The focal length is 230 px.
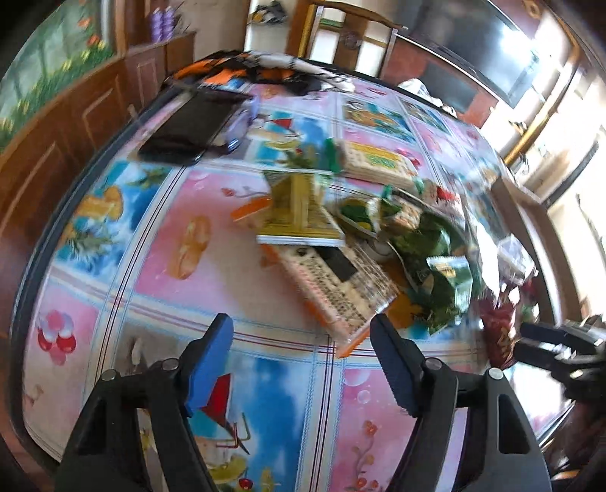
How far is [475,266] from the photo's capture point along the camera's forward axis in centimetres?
16.9

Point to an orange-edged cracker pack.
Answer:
(333, 287)

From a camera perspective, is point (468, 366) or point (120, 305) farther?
point (468, 366)

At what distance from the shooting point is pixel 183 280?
14.5 centimetres

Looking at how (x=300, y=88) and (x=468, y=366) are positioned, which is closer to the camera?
(x=468, y=366)

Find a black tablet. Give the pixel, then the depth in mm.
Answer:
[189,125], 210 mm

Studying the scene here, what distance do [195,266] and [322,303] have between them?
0.091 metres

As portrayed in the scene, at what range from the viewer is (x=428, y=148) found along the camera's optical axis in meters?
0.321

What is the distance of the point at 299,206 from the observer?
0.138 meters

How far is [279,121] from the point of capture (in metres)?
0.262

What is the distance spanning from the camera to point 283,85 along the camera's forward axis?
330mm

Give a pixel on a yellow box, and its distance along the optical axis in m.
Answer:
(299,212), 0.138 m

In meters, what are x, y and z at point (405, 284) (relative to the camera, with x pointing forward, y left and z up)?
(0.179, -0.086, -0.024)

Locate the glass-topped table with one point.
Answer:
[182,242]

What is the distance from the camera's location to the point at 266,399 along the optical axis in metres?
0.119

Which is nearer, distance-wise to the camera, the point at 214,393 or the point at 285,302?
the point at 214,393

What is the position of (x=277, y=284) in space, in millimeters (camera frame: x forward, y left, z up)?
(158, 17, -20)

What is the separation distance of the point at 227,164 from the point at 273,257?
0.373ft

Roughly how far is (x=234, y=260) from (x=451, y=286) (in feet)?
0.512

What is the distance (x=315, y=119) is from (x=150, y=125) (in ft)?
0.727

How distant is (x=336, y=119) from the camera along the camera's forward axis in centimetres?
29.5
